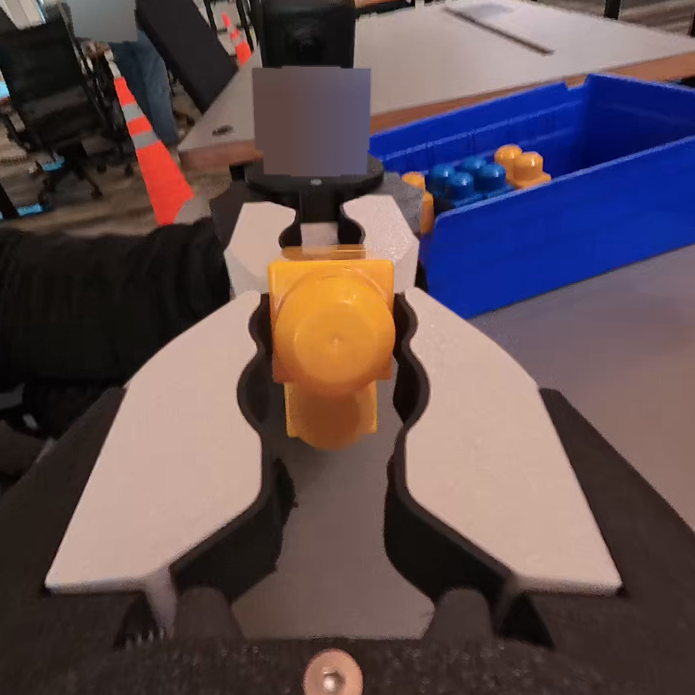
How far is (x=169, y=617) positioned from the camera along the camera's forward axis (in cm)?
6.6

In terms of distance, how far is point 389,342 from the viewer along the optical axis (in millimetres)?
113

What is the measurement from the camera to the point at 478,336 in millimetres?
108

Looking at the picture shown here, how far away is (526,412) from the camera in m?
0.089

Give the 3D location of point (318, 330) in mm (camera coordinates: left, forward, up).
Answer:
(7, 108, 4)

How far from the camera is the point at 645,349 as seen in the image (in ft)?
1.138

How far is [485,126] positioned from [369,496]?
16.21 inches

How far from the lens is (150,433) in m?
0.083

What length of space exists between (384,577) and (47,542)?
217mm

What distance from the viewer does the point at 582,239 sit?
384 mm

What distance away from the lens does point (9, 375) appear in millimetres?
397

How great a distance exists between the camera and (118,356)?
0.378 m

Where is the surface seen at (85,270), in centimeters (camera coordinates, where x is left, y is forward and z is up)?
(19.9, 37.3, 5.9)

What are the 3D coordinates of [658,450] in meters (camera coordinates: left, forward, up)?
(-0.171, 0.286, -0.056)
